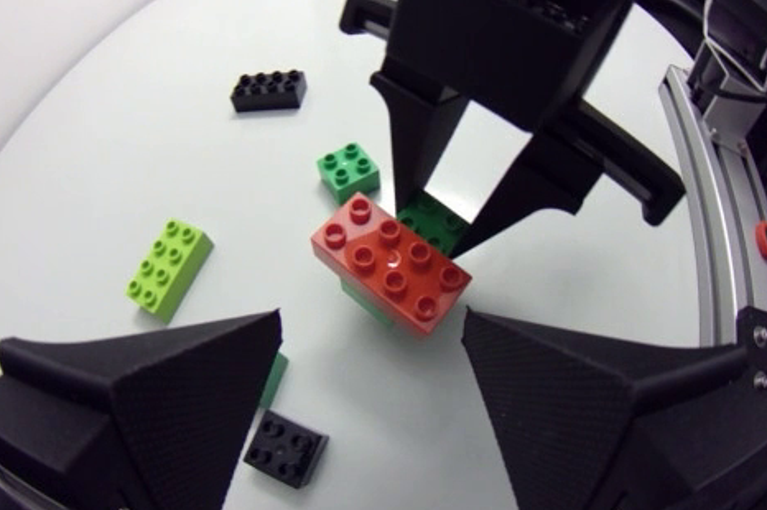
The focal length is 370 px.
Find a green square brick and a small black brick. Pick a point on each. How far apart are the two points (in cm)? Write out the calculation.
Green square brick: at (351, 168), depth: about 24.1 cm
Small black brick: at (285, 446), depth: about 15.2 cm
Difference across the image: about 14.4 cm
Depth difference = 24.1 - 15.2 = 8.9 cm
Total distance = sqrt(difference across the image^2 + depth difference^2) = sqrt(14.4^2 + 8.9^2) = 16.9 cm
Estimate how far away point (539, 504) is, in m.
0.064
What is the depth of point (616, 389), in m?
0.047
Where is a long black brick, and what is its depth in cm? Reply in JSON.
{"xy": [269, 89], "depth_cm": 29.6}
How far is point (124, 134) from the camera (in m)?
0.324
